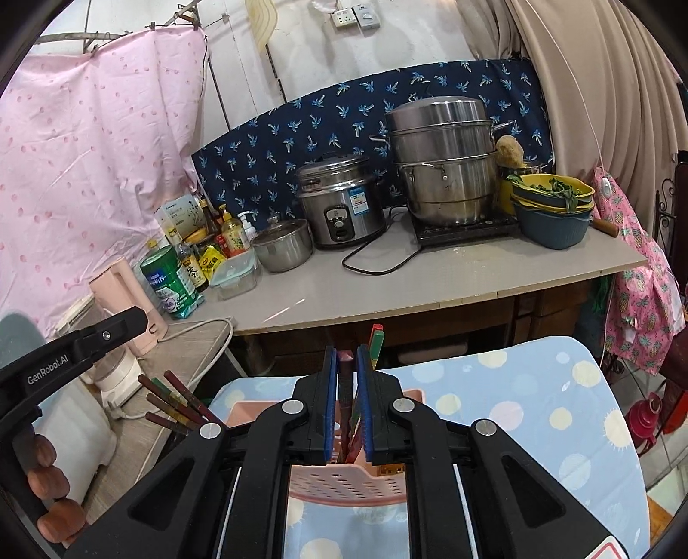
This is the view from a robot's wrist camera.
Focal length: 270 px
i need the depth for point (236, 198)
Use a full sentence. The image puts point (236, 198) at a depth of 105.1cm.
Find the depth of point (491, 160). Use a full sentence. The z-distance from the camera to point (491, 160) is 52.9cm.
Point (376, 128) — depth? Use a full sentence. Seen from the camera, point (376, 128) lies at a depth of 81.4cm.
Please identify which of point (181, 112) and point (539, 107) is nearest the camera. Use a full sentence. Looking at point (181, 112) and point (539, 107), the camera sits closer to point (539, 107).
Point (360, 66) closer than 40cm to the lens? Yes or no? No.
